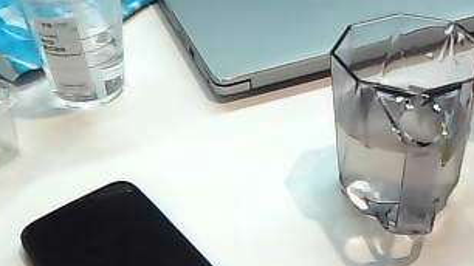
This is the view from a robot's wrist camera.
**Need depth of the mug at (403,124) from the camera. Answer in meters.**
0.350m.

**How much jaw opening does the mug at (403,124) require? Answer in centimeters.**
7.1cm.

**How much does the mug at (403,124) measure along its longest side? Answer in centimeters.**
11.7cm.

